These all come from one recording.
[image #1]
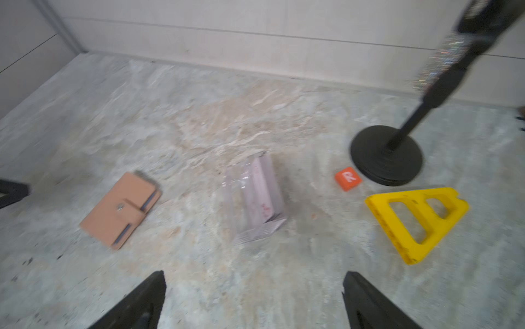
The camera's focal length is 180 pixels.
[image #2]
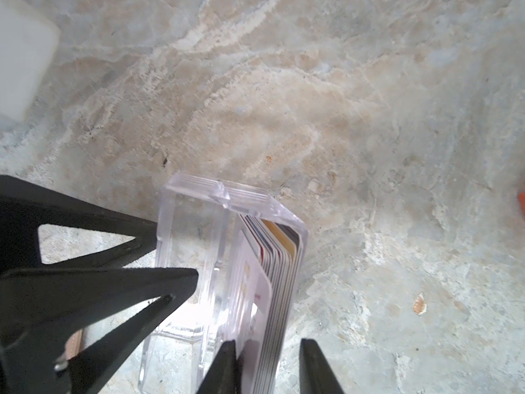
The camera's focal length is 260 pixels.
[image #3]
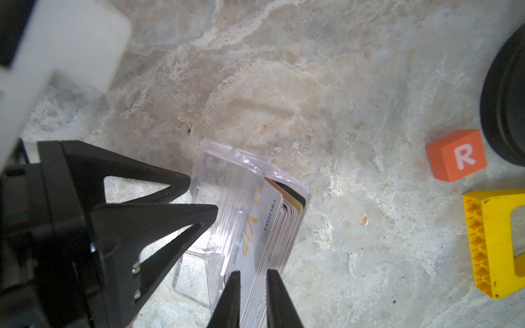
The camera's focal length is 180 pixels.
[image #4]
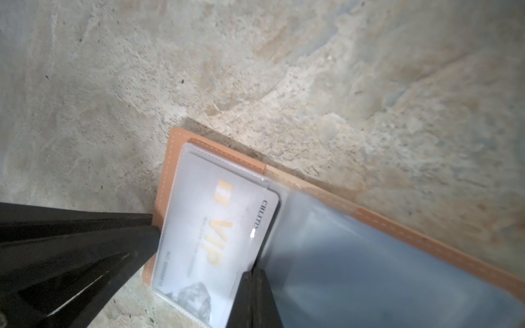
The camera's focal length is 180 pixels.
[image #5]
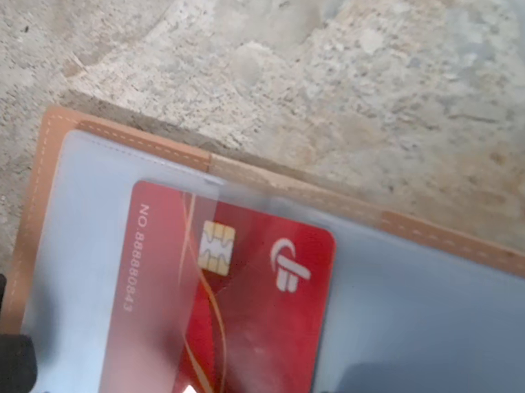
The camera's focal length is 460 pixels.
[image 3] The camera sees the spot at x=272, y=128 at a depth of 6.3 inches.
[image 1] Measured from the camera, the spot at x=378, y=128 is 13.9 inches away.
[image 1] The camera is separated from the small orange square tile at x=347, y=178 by 12.1 inches.
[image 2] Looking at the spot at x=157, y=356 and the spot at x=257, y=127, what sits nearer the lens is the spot at x=257, y=127.
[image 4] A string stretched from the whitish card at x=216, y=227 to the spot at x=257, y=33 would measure 3.8 inches.
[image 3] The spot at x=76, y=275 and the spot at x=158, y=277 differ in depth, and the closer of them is the spot at x=76, y=275.
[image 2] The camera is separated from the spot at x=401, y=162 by 5.8 inches.
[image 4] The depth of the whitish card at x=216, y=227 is 3.9 inches.
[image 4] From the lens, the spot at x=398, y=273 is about 2.9 inches away.
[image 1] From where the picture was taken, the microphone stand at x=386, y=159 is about 12.6 inches away.
